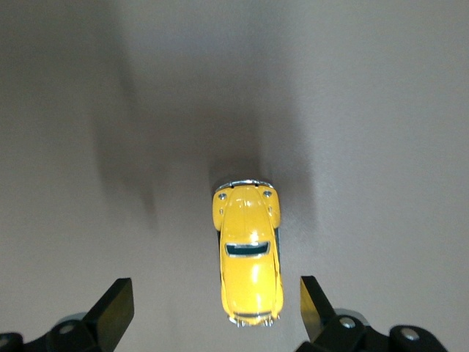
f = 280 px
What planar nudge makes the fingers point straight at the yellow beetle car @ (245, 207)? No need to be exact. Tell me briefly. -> About 0.02 m to the right and 0.04 m up.
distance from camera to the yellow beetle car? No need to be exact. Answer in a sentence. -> It's roughly 0.17 m from the lens.
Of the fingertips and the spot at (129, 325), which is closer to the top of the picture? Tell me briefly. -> The fingertips are closer to the top edge than the spot at (129, 325).
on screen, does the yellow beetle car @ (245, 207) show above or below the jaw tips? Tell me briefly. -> In the image, the yellow beetle car @ (245, 207) is above the jaw tips.
